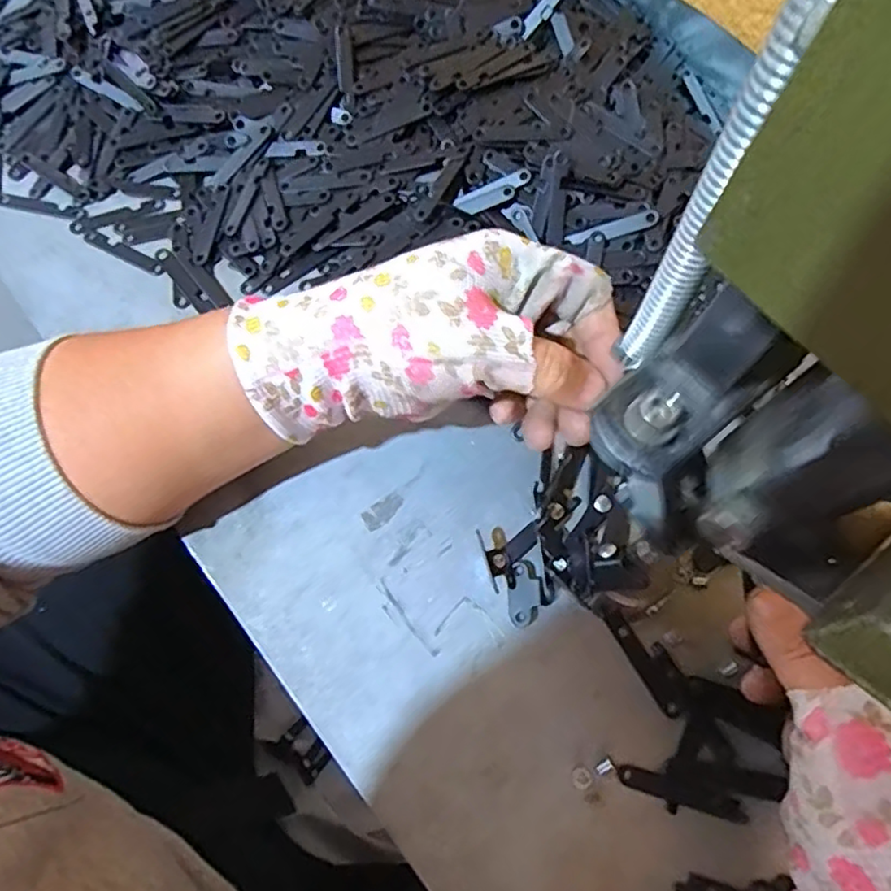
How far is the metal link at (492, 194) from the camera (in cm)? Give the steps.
Edge pixels: (456, 209), (531, 174)
Physical size ≈ 4.5 cm
Size in the image = sqrt((531 - 456)^2 + (209 - 174)^2) = 83 px
Focal length ≈ 650 px
Distance from the camera = focal length * physical size / size in the image = 650 * 4.5 / 83 = 35.2 cm
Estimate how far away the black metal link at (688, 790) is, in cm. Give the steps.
Edge pixels: (617, 778), (746, 815)
Physical size ≈ 5.6 cm
Size in the image = sqrt((746 - 617)^2 + (815 - 778)^2) = 134 px
Distance from the camera = focal length * physical size / size in the image = 650 * 5.6 / 134 = 27.2 cm
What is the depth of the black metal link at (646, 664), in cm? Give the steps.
Edge pixels: (610, 610), (679, 715)
Physical size ≈ 5.6 cm
Size in the image = sqrt((679 - 610)^2 + (715 - 610)^2) = 126 px
Distance from the camera = focal length * physical size / size in the image = 650 * 5.6 / 126 = 28.9 cm
